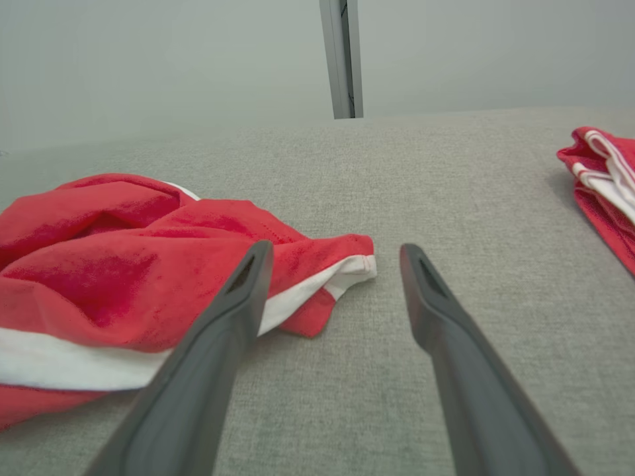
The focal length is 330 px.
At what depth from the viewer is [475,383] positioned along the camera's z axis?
6.3 cm

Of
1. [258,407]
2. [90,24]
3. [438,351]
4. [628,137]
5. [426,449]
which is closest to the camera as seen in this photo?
[438,351]

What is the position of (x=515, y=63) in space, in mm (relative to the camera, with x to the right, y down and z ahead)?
(364, -323, 562)

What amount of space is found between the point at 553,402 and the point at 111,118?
0.946 metres

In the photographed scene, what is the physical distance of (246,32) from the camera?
24.48 inches

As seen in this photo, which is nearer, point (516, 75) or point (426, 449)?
point (426, 449)

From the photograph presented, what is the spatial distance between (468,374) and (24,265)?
0.178 metres

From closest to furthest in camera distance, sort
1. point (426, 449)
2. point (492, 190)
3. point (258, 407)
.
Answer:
point (426, 449)
point (258, 407)
point (492, 190)

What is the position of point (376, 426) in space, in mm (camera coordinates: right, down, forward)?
(24, 76, 129)

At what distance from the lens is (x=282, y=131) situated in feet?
1.240

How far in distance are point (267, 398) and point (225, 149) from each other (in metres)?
0.278

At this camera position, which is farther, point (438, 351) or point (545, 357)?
point (545, 357)

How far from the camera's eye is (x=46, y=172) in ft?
1.304

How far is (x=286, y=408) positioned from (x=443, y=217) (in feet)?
0.488

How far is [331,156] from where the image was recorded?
30.4 cm

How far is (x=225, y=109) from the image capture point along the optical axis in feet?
2.384

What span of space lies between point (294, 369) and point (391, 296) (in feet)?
0.202

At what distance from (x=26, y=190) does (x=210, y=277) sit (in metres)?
0.353

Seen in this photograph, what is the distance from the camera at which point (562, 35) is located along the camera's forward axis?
518mm

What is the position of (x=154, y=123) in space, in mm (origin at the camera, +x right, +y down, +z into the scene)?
(-379, -268, 773)

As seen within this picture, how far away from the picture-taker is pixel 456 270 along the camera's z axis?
6.94 inches

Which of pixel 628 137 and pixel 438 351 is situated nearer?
pixel 438 351

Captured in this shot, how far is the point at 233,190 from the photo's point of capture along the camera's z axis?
27.9 cm
